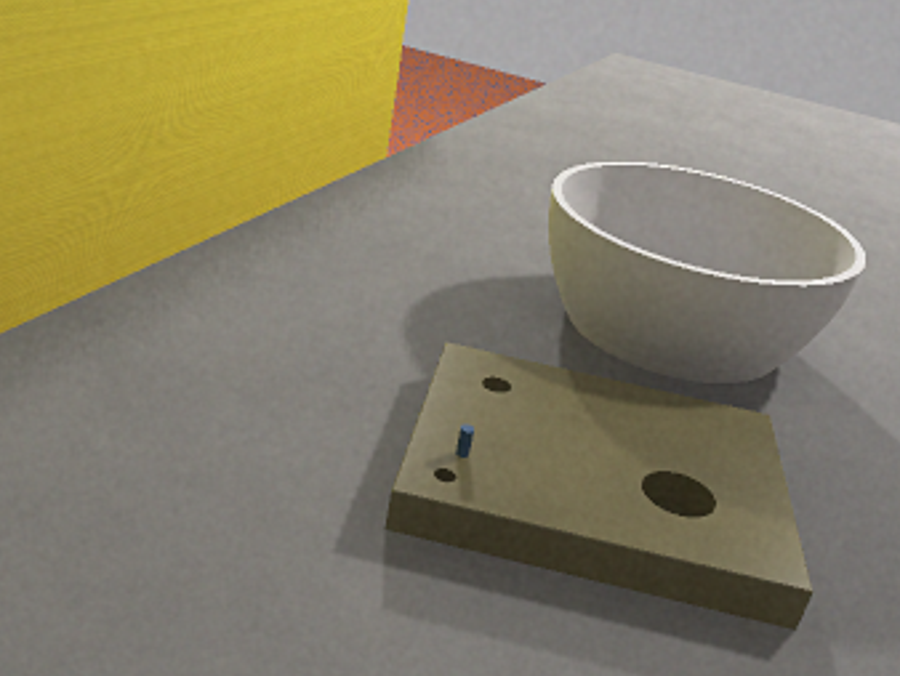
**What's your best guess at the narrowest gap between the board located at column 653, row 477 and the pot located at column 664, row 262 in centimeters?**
approximately 3.4 cm

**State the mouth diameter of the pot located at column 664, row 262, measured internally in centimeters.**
approximately 14.1 cm

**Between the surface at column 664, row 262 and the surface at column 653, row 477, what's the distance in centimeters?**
approximately 10.3 cm

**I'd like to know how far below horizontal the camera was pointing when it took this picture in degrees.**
approximately 28°

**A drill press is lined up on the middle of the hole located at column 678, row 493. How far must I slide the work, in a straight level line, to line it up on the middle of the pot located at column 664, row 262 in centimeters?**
approximately 17.4 cm

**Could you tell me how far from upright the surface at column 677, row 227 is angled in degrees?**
approximately 19°

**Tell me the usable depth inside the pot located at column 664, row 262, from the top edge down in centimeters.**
approximately 5.5 cm

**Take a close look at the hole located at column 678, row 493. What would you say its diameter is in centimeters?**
approximately 2.6 cm

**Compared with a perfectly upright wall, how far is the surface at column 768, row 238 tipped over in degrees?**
approximately 14°

